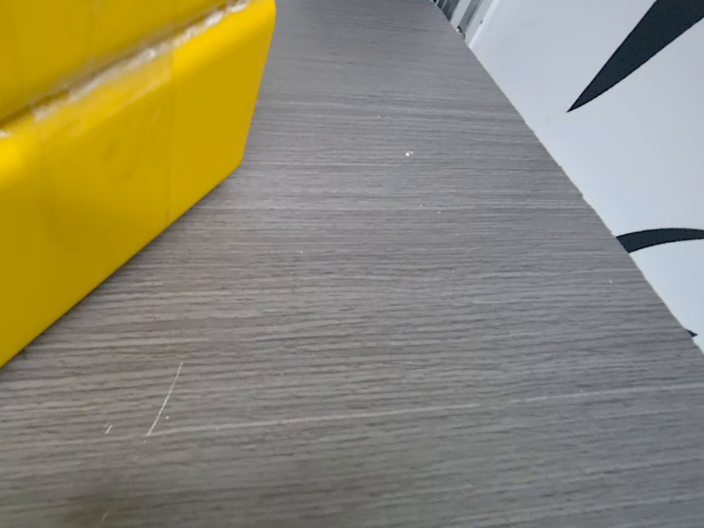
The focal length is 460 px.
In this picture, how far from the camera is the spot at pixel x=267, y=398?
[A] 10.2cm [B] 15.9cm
[B]

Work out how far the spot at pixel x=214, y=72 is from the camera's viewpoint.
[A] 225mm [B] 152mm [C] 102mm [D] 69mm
[B]

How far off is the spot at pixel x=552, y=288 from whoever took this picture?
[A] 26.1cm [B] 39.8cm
[A]

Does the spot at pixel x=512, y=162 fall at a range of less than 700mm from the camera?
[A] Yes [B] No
[A]

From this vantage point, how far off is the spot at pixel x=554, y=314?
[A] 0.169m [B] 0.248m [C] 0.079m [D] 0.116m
[B]

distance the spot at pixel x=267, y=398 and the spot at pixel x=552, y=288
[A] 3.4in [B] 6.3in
[B]

